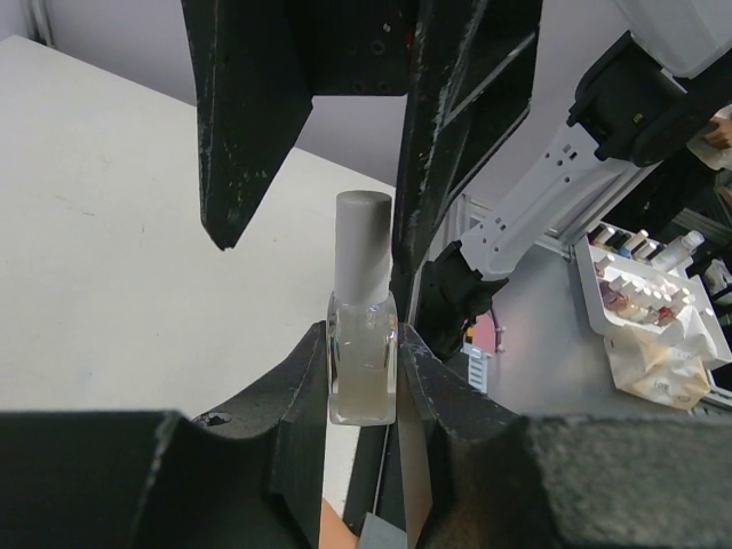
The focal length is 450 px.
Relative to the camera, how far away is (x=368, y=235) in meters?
0.120

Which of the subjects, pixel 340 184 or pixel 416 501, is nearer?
pixel 416 501

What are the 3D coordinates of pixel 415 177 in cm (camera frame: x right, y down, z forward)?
(1.1, -2.5, 10.9)

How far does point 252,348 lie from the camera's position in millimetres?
548

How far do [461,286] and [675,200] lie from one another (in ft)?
6.073

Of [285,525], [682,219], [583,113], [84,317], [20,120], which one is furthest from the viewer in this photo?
[682,219]

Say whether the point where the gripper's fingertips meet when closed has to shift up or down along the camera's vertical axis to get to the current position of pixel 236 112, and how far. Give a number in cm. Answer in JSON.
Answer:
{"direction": "up", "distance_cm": 6.5}

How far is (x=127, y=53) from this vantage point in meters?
0.775

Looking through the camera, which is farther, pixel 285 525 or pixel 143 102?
pixel 143 102

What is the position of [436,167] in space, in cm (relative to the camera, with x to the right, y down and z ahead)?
(1.7, -2.8, 11.1)

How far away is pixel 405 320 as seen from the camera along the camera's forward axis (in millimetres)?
653

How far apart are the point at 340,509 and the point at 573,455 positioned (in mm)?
503

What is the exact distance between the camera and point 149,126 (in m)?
0.704

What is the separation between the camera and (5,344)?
458 mm

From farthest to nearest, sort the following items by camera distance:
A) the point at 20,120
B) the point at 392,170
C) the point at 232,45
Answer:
1. the point at 392,170
2. the point at 20,120
3. the point at 232,45

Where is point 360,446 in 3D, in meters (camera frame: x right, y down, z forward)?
(-0.009, 0.193, 0.524)

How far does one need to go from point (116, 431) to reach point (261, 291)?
1.902 ft

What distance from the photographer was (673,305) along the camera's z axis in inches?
30.92

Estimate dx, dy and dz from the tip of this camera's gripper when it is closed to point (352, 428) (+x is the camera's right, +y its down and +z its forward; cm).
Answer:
(-1.7, 15.8, 38.4)

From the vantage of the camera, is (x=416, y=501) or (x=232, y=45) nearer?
(x=416, y=501)

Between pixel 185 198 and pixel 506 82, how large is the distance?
0.592 meters

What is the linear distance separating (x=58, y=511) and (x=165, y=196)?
678 mm

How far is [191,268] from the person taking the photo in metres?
0.583

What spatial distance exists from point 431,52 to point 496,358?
61.5 cm

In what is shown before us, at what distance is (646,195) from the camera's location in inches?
79.04

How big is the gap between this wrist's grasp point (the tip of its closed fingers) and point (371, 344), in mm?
22

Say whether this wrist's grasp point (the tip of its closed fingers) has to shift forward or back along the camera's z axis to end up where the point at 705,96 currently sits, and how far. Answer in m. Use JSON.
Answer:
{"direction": "forward", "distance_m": 0.201}
